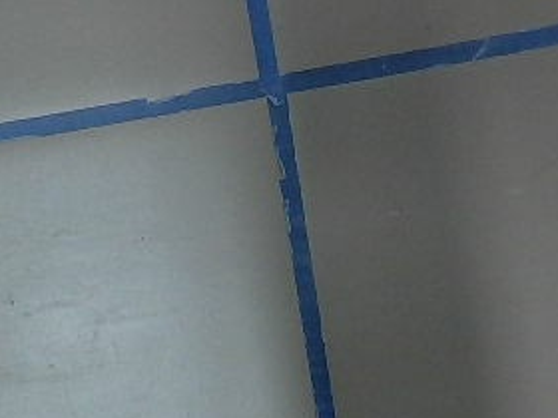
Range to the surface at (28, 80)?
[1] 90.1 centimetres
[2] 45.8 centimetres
[2] 45.8 centimetres
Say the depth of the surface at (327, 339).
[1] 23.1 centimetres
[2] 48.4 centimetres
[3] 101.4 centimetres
[2] 48.4 centimetres
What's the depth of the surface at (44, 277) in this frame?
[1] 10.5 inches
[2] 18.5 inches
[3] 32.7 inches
[2] 18.5 inches
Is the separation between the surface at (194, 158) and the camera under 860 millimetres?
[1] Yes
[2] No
[1] Yes
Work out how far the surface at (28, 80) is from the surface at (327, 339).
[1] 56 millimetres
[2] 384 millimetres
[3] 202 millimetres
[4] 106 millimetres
[3] 202 millimetres
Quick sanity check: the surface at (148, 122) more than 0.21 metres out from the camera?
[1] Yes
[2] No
[1] Yes
